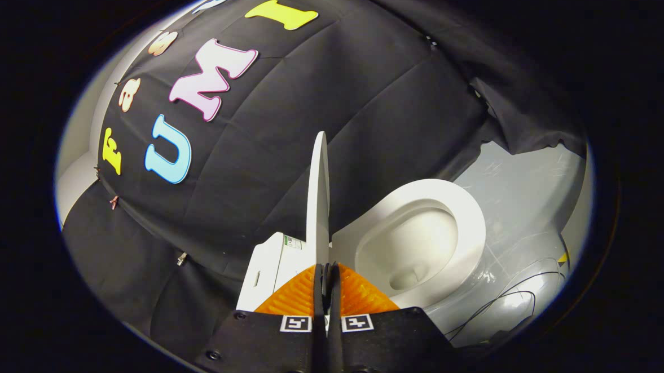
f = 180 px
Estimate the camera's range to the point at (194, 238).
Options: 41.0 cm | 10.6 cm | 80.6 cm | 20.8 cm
80.6 cm
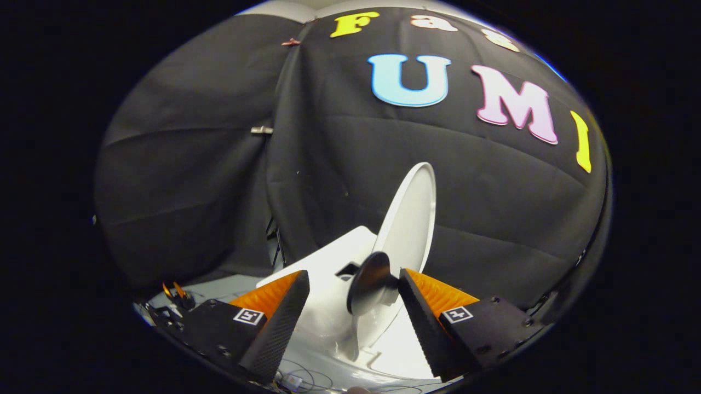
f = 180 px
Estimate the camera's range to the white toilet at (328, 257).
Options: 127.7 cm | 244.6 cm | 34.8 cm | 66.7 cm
34.8 cm
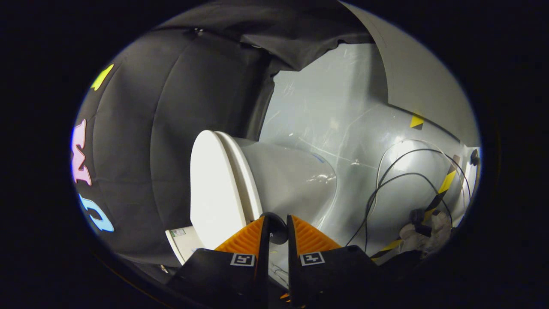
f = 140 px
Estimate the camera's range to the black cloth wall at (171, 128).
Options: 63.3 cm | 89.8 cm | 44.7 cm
44.7 cm
